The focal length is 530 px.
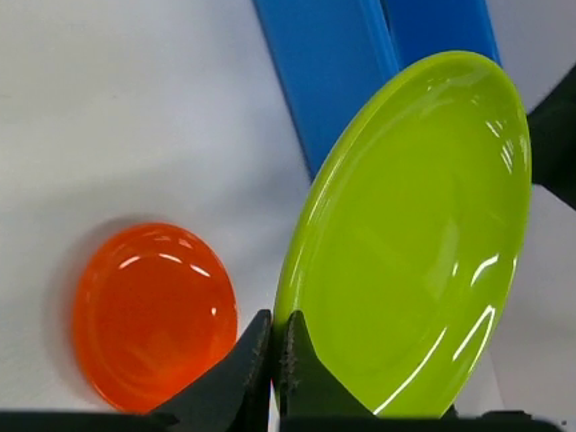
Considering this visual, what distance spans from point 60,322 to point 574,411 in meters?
0.861

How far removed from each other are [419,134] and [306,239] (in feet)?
0.231

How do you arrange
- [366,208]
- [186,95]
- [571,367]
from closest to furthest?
[366,208]
[186,95]
[571,367]

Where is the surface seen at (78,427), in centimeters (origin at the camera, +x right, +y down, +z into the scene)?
(-1.4, 1.4, 3.3)

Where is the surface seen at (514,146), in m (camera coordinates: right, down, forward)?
(0.092, -0.028, 0.212)

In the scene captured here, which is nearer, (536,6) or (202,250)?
(202,250)

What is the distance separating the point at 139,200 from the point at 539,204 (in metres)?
0.630

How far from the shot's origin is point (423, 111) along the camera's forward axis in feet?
0.599

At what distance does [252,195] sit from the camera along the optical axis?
52.7 centimetres

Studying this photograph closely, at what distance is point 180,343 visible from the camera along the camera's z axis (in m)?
0.416

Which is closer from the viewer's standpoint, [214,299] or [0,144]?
[0,144]

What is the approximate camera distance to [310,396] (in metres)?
0.083

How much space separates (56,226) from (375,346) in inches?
10.29

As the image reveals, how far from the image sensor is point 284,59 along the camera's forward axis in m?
0.573

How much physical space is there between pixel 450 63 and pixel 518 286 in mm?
777

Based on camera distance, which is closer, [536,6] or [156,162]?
[156,162]

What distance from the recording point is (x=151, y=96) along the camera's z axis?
45.4cm

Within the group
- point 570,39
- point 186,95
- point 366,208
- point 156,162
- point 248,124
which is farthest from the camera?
point 570,39

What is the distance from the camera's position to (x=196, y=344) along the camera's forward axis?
0.425m

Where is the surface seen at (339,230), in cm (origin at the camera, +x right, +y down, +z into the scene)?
(1.7, 0.5, 17.2)

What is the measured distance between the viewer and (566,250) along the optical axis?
0.796m

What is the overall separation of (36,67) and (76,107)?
36 millimetres

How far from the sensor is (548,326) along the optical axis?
0.842 metres
